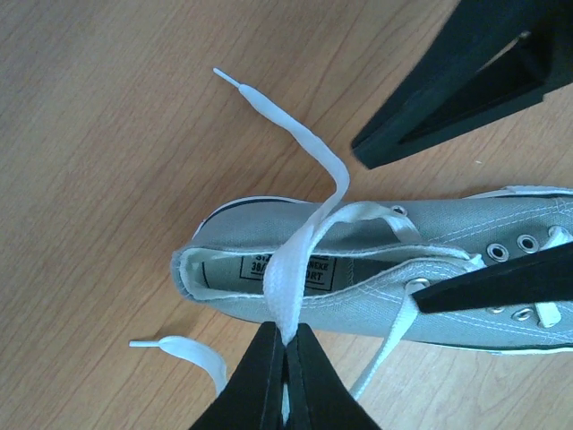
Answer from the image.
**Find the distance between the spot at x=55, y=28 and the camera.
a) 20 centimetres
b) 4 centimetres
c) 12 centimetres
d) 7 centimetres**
a

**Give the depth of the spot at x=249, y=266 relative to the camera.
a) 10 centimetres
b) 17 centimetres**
b

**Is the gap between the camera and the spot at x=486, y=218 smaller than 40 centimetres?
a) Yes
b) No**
a

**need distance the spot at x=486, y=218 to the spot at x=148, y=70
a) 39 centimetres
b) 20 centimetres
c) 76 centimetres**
b

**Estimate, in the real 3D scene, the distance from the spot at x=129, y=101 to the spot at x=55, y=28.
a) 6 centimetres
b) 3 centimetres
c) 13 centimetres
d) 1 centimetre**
a

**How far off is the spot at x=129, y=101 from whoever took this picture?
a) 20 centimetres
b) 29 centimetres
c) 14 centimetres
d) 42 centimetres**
a

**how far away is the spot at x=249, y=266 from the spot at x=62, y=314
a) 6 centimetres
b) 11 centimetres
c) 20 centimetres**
b

